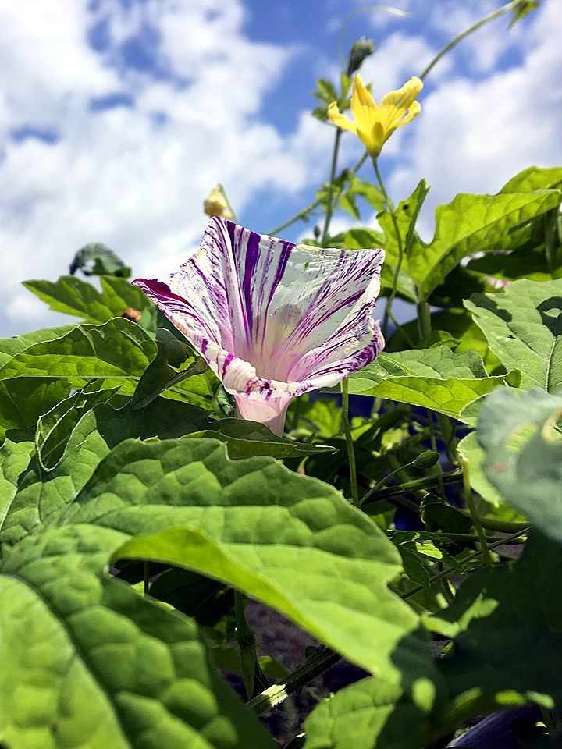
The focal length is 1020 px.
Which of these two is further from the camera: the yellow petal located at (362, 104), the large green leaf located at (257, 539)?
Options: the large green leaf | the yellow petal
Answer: the yellow petal
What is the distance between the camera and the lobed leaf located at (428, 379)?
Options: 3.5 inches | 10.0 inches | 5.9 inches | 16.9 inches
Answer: 10.0 inches
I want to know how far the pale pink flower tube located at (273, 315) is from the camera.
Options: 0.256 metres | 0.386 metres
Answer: 0.256 metres
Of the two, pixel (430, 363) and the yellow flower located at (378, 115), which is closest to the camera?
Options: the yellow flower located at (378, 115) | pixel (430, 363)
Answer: pixel (430, 363)
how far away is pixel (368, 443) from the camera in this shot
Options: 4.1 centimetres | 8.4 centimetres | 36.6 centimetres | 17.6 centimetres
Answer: 36.6 centimetres
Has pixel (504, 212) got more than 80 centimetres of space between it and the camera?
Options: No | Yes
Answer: No
